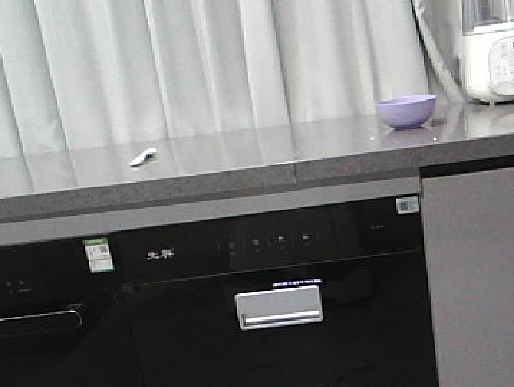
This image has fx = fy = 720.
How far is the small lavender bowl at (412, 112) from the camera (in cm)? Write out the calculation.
Real size ≈ 11.3 cm
Opposite edges: (378, 112), (432, 112)
Size in pixels = 432 − 378 = 54 px
Depth = focal length × real size ÷ size in pixels = 720 × 11.3 ÷ 54 = 150.7 cm
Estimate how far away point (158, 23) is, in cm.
181.6
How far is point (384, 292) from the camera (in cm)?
139.6
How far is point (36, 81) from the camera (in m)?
1.88
